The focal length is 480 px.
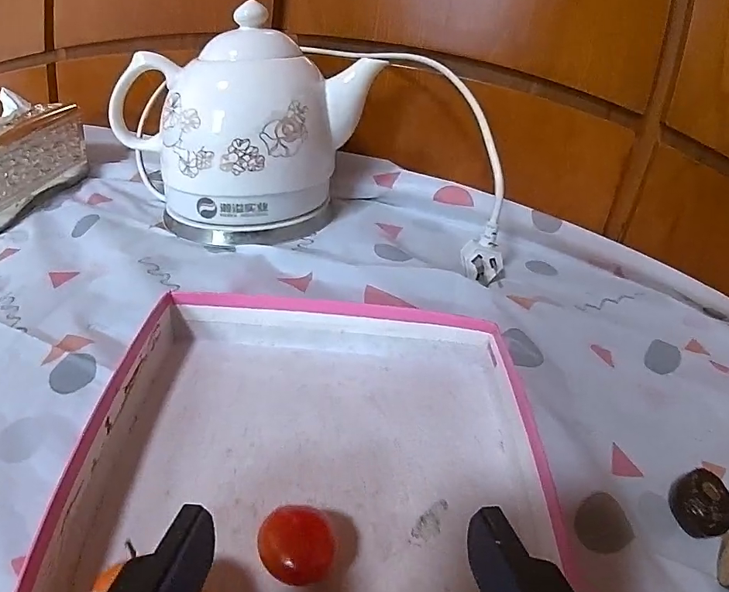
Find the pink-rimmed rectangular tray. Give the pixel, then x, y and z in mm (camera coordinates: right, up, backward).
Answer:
(523, 421), at (73, -55, -203)

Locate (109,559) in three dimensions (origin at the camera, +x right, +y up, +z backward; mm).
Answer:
(-98, -97, -142)

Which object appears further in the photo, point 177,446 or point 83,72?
point 83,72

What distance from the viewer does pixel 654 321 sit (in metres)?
0.364

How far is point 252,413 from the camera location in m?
0.219

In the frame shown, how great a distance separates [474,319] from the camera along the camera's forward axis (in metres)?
0.262

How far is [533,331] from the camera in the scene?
29.5 centimetres

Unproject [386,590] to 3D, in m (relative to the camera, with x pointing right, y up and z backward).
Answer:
(0.010, -0.107, -0.151)

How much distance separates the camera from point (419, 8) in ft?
1.327

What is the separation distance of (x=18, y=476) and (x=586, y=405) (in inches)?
12.39

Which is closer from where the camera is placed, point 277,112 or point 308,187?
point 277,112

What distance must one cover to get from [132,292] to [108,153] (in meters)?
0.342

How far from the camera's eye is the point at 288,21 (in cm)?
44.9

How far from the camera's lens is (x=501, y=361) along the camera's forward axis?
0.786ft

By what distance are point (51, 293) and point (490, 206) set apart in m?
0.377

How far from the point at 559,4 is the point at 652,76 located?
0.108 meters

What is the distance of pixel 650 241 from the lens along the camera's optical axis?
1.434ft

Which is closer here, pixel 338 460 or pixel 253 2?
pixel 338 460
